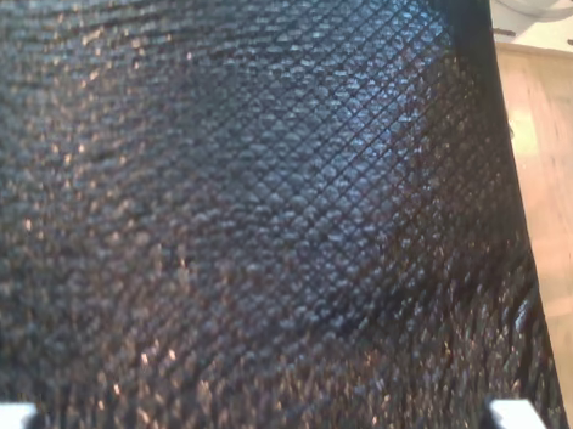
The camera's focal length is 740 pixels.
Q1. Can you see whether point <404, 162> or point <254, 354> is farther from the camera? Tell me briefly.
A1. Point <404, 162> lies farther out.

Q2. In the actual world, point <460, 226> is how far from point <316, 424>, in cm? Tell me briefly.
A2. About 13.7 centimeters.

Q3. Tell me the distance from the viewpoint to point <316, 424>. (in cm) Tell me briefly.
A3. 31.6 centimeters, roughly.

Q4. how far is it point <279, 209> to point <51, 43>
(in cm) Tell me briefly.
A4. Approximately 14.2 centimeters.

Q5. depth from camera for point <279, 209>
(in cm) Tell me briefly.
A5. It's 36.5 centimeters away.

Q6. Is it more than 80 centimeters from the camera to point <51, 43>?
A6. no

Q7. For this image, determine the depth of point <460, 226>. (in cm) Tell me briefly.
A7. Looks like 39.1 centimeters.

Q8. Point <254, 354> is how far from point <51, 146>, in cm? Tell me briefly.
A8. Close to 13.6 centimeters.

